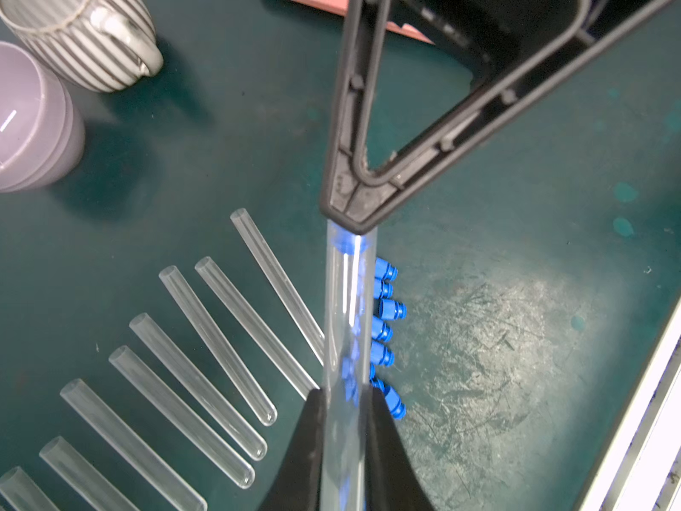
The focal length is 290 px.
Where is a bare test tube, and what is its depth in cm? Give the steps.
Location: (144, 327)
Opposite edges: (135, 317), (263, 456)
Span in the image = √((263 - 135)² + (456 - 317)²) = 189 px
Real span ≈ 15.3 cm
Distance = focal length · real span / span in the image = 290 · 15.3 / 189 = 23.5 cm
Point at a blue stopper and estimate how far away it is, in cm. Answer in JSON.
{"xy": [391, 309], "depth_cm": 22.5}
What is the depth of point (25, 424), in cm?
23.7
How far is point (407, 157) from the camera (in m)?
0.067
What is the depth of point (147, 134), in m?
0.269
